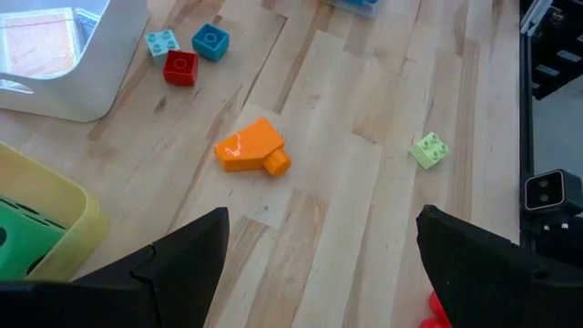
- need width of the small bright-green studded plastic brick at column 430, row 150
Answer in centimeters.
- 3.5 cm
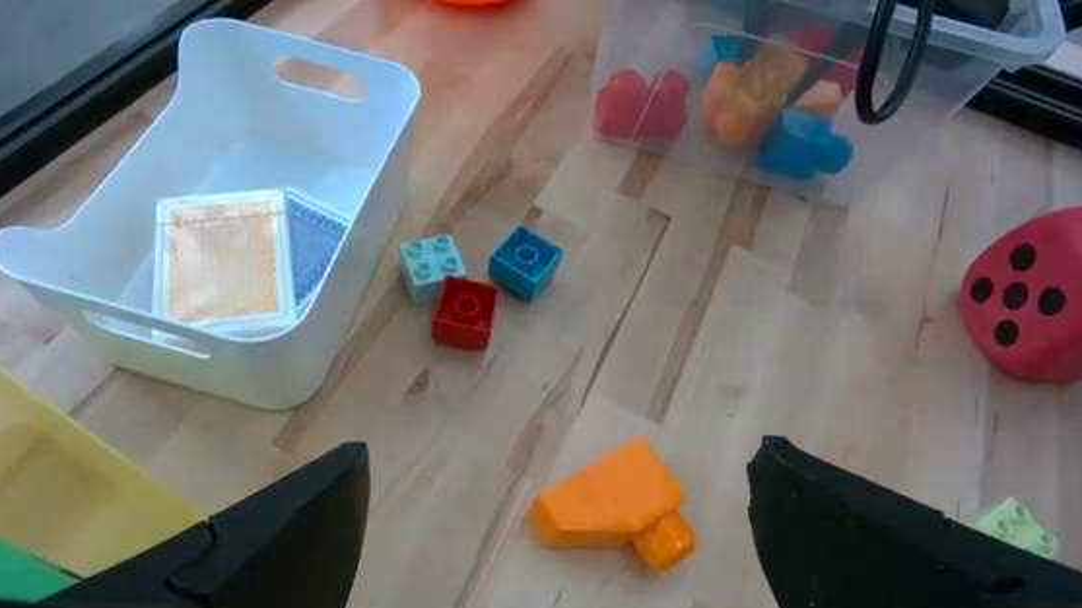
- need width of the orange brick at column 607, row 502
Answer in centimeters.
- 3.7 cm
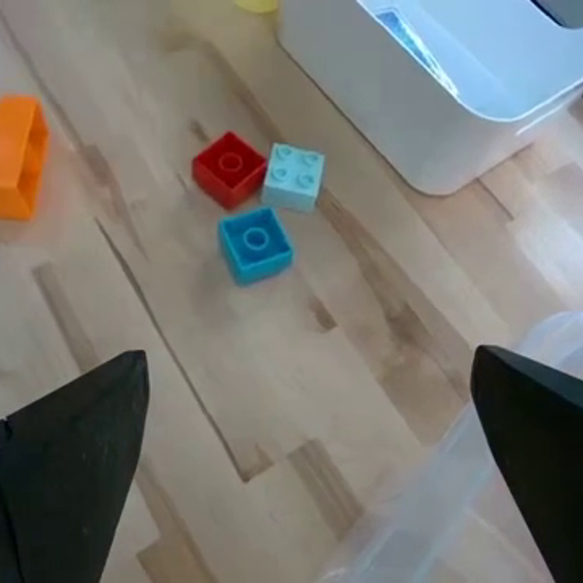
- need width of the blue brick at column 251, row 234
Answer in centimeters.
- 3.5 cm
